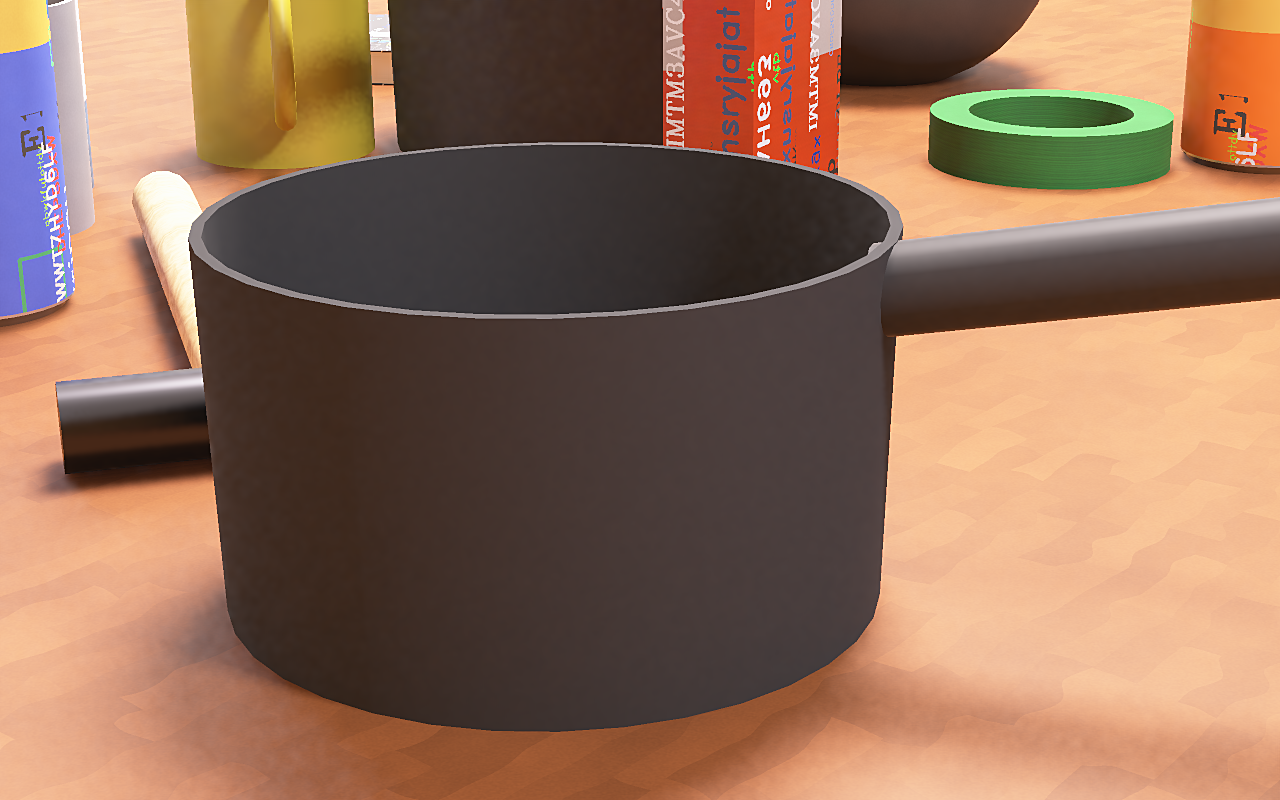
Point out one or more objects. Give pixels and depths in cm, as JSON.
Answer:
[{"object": "pot", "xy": [599, 438], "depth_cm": 43.7}]

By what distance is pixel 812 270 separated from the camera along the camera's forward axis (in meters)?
0.56

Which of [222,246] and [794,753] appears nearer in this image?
[794,753]

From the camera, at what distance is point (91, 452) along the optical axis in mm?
601

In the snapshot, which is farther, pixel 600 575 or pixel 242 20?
pixel 242 20

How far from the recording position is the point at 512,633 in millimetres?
452

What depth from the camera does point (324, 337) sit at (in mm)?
441

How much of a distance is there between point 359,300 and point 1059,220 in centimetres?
40.3

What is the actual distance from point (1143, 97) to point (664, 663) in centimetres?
76.3

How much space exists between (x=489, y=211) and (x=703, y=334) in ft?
0.54

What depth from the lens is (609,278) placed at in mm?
595

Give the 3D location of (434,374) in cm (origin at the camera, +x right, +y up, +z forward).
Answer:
(-4.2, 0.5, 43.4)

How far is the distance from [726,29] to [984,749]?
17.40 inches

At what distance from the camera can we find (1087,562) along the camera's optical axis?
54.6 cm

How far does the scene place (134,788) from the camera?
438 millimetres

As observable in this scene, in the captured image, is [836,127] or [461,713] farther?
[836,127]

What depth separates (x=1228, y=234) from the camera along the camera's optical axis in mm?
451

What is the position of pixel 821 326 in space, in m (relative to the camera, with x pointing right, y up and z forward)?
(0.039, 0.016, 0.455)
